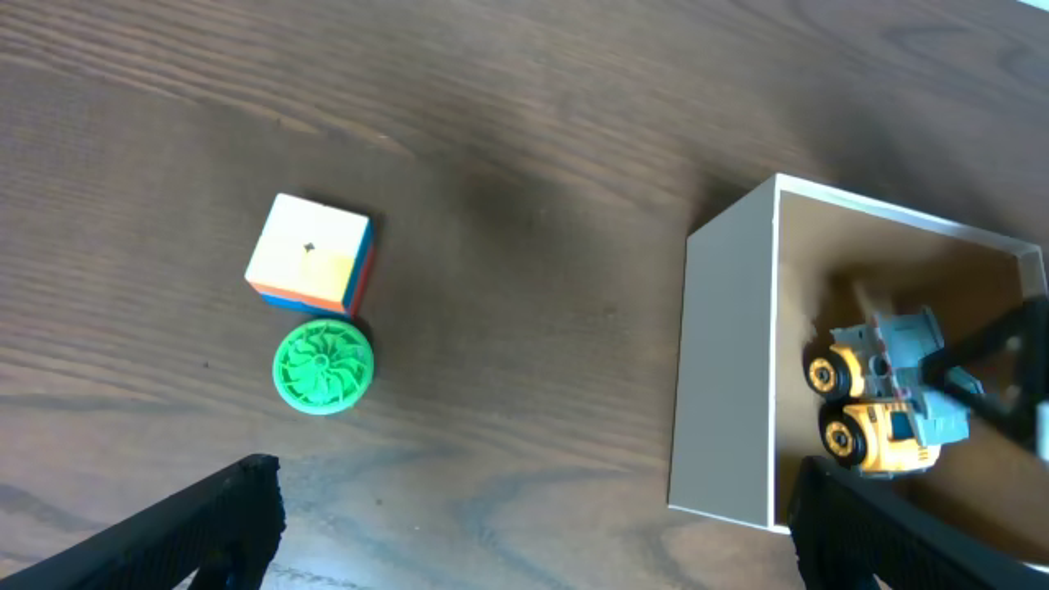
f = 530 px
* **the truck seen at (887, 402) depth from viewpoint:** 33 cm
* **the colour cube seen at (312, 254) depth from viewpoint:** 28 cm
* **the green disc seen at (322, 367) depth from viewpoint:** 28 cm
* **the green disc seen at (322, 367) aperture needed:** 5 cm
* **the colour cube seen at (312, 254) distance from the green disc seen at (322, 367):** 6 cm
